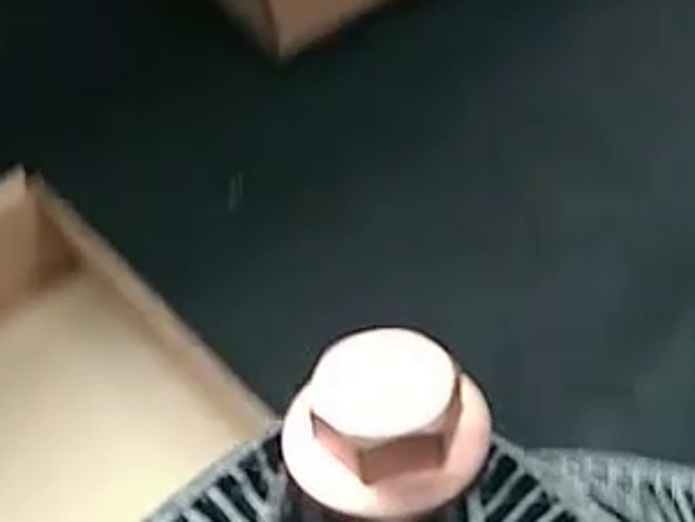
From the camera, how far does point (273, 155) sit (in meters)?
0.388

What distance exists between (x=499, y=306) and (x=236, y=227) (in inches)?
3.77

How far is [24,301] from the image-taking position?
0.355 m

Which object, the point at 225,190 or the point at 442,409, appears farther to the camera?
the point at 225,190

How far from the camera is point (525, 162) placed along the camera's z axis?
0.383 m

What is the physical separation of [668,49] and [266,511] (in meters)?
0.354

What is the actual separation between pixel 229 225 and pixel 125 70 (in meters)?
0.085

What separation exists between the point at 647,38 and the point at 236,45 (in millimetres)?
165

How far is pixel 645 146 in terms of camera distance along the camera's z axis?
1.269 feet

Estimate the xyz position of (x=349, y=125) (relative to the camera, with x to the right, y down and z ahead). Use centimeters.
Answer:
(0.1, -5.1, 39.5)

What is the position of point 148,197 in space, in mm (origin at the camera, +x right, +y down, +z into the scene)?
(-69, -22, 379)

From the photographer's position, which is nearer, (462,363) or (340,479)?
(340,479)

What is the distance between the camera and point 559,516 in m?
0.100

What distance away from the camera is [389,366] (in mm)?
111

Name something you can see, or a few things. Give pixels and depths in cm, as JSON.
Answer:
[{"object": "copper bolt", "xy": [386, 426], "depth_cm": 10.7}]

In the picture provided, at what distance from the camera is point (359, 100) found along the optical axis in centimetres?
40.1

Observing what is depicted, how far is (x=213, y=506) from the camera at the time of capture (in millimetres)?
105
